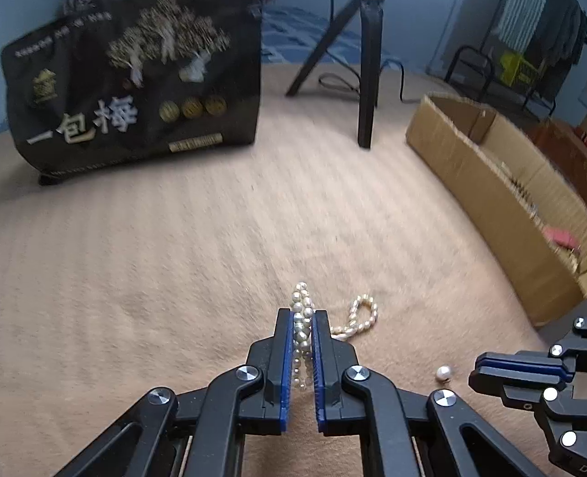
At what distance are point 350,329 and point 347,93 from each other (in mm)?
335

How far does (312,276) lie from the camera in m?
0.177

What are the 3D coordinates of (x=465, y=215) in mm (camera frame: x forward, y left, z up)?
(236, -166, 23)

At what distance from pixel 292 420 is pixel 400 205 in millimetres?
187

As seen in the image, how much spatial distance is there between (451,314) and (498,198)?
0.352ft

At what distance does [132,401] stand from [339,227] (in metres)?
0.178

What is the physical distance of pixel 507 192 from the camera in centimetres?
17.6

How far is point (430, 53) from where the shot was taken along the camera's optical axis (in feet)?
5.111

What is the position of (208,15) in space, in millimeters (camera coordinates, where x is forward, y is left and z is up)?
(156, 65, 169)

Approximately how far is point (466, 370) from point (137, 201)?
0.267 metres

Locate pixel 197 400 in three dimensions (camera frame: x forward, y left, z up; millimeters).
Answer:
(71, 29, -48)

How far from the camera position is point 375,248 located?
0.646ft

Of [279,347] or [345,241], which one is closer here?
[279,347]

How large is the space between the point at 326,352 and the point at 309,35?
81.8 cm

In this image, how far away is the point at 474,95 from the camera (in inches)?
60.84

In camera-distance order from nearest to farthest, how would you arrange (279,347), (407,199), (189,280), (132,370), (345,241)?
(279,347), (132,370), (189,280), (345,241), (407,199)

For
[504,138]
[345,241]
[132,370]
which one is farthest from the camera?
[504,138]

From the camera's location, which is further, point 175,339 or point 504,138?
point 504,138

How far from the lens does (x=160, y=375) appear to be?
12.6 centimetres

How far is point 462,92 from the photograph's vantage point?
1.505 meters

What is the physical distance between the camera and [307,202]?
21.5cm

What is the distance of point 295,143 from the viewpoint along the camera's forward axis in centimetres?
26.3

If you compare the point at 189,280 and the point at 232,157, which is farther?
the point at 232,157
